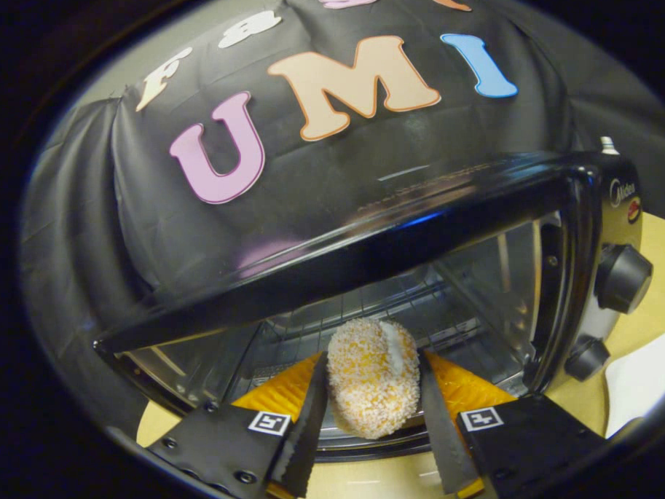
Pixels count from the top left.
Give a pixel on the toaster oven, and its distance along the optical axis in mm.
(559, 230), 55 millimetres
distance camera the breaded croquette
Roughly 95 millimetres
